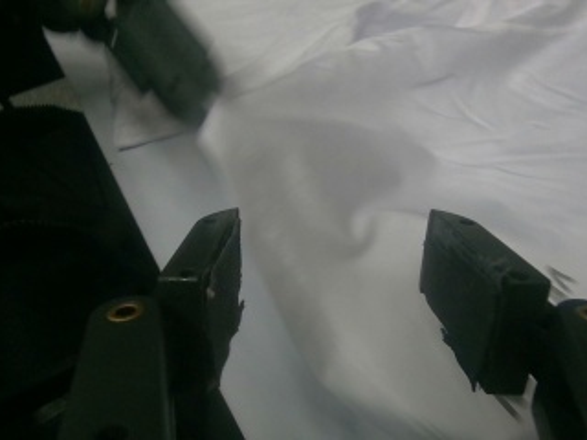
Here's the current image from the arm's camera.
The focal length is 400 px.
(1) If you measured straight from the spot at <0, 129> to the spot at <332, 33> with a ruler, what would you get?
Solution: 0.322m.
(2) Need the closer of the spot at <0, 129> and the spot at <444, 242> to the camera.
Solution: The spot at <444, 242>.
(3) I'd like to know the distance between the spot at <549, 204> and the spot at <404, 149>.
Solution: 0.077m.
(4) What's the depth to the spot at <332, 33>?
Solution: 0.316m.
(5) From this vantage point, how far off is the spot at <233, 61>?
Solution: 0.306m.
